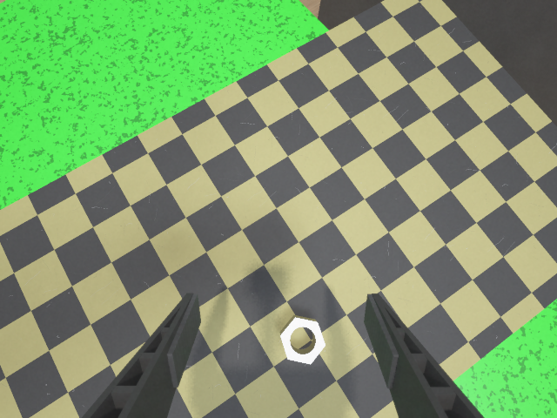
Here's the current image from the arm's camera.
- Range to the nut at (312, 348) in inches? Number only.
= 9.5
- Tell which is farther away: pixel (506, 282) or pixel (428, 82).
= pixel (428, 82)
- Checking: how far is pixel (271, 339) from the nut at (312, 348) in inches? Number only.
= 1.4
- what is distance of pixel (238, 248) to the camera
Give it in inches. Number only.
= 10.7
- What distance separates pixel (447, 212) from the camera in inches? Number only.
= 11.1
